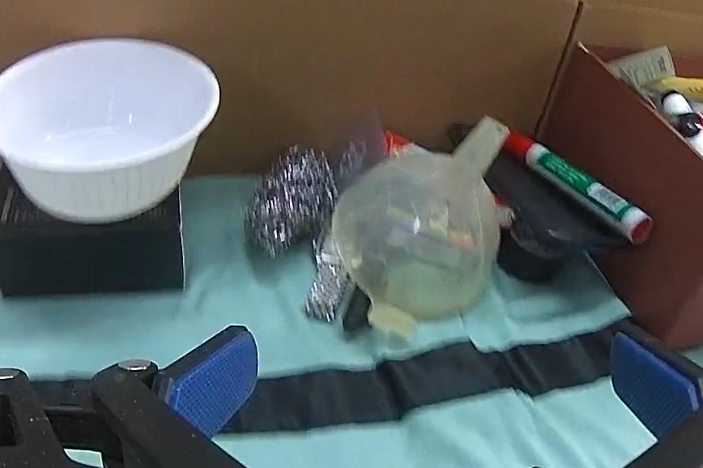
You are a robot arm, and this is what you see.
If you listed the objects in the order a Hebrew reader scans a line, which comes last, the steel scourer or the translucent funnel?
Answer:
The steel scourer
For a person standing opposite the camera and facing it, which side of the steel scourer is the translucent funnel on from their point of view, right or left?
Answer:
Left
